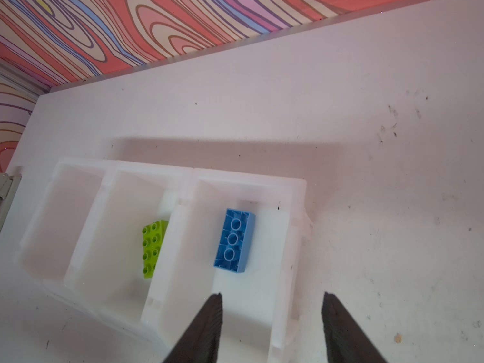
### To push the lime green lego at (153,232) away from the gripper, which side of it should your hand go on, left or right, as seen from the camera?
Right

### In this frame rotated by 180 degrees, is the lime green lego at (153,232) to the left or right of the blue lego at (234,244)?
Right

